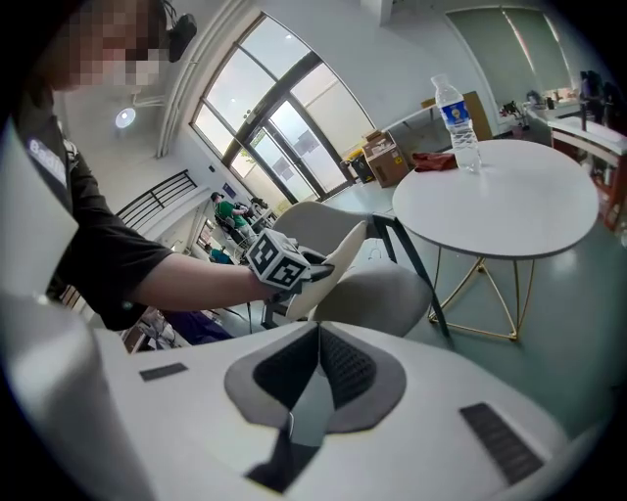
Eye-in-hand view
Operator: Report the depth value at the spot at (342, 128). I need it in metres. Round it. Digits only.
Robot: 2.4
Operator: How far is the spot at (289, 339) to the spot at (365, 116), in metres? Round it. Digits only.
Robot: 3.4
Operator: Tell me how far into the scene the spot at (252, 118) sits, measured from the camera. I need it in metres. Round it. Digits only.
Robot: 2.4
Operator: Depth estimate for the spot at (262, 197), please. I need it in metres. Round it. Digits only.
Robot: 3.8
Operator: Let me know the depth of the spot at (365, 116). I need it in metres. Round it. Digits only.
Robot: 2.1
Operator: Q: distance between the spot at (298, 117) and the spot at (194, 225), in metres? Round it. Digits only.
Robot: 5.1
Operator: Which is the more distant of the spot at (289, 339) and the spot at (298, 117)?
Robot: spot at (298, 117)
Operator: Find the distance between the spot at (194, 225) and the camera. I need it in metres. Round it. Digits only.
Robot: 4.6
